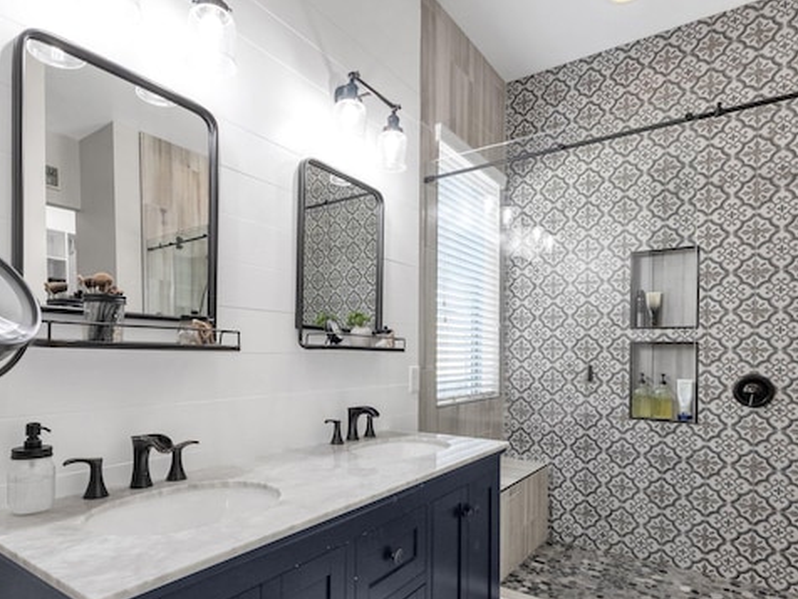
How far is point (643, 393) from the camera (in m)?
2.566
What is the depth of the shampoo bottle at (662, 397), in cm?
255.3
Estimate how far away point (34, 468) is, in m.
0.989
